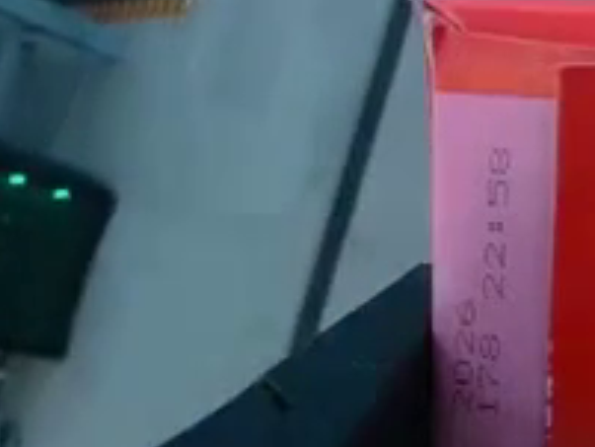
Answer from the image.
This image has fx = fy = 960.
real distance point x=264, y=146 to point x=134, y=442 (m) = 0.72
point x=371, y=220 depth value (m) = 1.95
3D distance between point x=128, y=223 and point x=69, y=415 (m) = 0.48
d(point x=371, y=220, point x=238, y=28) (m) = 0.83
point x=134, y=442 distance from viewpoint (m) = 2.32
deeper of point x=368, y=122 and point x=128, y=223 = point x=128, y=223
point x=69, y=415 depth (m) = 2.55
